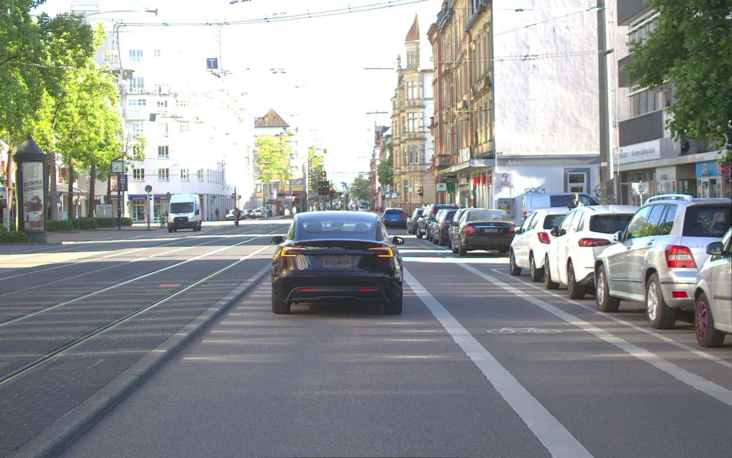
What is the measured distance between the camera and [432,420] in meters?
9.60

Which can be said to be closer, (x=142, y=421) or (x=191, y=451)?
(x=191, y=451)

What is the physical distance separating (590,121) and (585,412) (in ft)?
205

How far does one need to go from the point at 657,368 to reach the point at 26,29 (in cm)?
5232

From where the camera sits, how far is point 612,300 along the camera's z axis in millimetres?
18951

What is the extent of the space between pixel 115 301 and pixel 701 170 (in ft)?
115

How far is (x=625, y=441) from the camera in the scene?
873 centimetres

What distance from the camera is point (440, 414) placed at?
9.82 metres

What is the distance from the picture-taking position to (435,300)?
20.4 metres

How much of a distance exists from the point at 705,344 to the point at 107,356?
21.3 ft

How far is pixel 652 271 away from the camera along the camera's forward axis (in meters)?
16.9

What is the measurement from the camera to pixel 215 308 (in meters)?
18.3

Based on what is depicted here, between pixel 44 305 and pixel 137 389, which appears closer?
pixel 137 389

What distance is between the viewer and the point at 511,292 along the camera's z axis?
22.3 metres

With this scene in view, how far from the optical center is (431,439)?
8782 mm

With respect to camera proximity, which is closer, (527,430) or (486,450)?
(486,450)

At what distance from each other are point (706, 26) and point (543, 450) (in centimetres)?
2026

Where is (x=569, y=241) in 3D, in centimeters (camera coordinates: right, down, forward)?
(364, 29, 2315)

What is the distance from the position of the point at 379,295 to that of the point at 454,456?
8988 millimetres

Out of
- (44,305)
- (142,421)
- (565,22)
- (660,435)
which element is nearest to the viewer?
(660,435)

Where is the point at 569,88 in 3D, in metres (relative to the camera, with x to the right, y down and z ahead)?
(11.17, -7.33, 70.92)

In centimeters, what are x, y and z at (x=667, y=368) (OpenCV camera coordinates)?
(286, 135, 1228)

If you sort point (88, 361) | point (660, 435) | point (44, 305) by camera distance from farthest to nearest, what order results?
point (44, 305)
point (88, 361)
point (660, 435)
